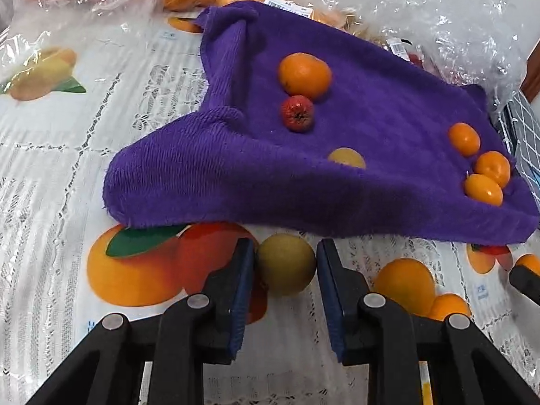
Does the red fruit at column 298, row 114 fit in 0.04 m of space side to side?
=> yes
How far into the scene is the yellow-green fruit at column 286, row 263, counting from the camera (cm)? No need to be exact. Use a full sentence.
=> The distance between the lens and the yellow-green fruit at column 286, row 263 is 11 cm.
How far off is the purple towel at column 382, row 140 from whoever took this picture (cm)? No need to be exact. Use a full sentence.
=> The purple towel at column 382, row 140 appears at a camera distance of 23 cm.
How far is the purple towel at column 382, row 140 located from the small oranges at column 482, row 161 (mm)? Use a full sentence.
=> Measured point to point, the purple towel at column 382, row 140 and the small oranges at column 482, row 161 are 124 mm apart.
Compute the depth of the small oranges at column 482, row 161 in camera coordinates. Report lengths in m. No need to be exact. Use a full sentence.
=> The camera is separated from the small oranges at column 482, row 161 by 0.24 m.
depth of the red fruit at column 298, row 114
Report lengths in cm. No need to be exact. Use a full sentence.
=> The depth of the red fruit at column 298, row 114 is 18 cm.
